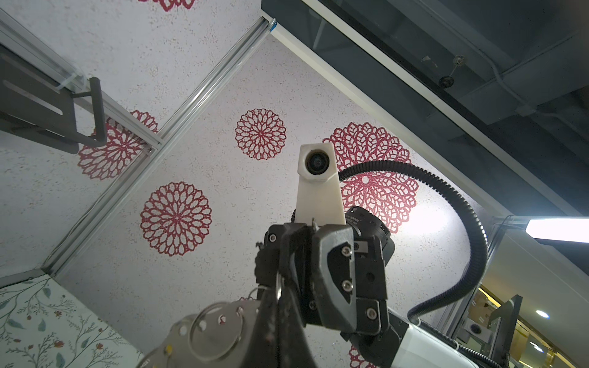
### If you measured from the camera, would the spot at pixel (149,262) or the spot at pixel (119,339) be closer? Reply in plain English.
Between the spot at pixel (119,339) and the spot at pixel (149,262), the nearer to the camera turns out to be the spot at pixel (119,339).

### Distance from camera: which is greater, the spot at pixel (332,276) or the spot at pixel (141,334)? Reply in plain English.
Of the spot at pixel (332,276) and the spot at pixel (141,334), the one sitting further away is the spot at pixel (141,334).

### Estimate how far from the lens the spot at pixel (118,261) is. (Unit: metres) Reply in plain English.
In this image, the depth of the spot at pixel (118,261) is roughly 0.602 m.

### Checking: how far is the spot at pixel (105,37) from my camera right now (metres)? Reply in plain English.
The z-distance from the camera to the spot at pixel (105,37) is 0.357 m.

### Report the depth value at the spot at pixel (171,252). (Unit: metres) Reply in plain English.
Measured from the camera, the spot at pixel (171,252) is 0.620 m away.

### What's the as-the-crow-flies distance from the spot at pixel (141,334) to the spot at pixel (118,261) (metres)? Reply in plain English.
The vector from the spot at pixel (141,334) to the spot at pixel (118,261) has a length of 0.205 m.

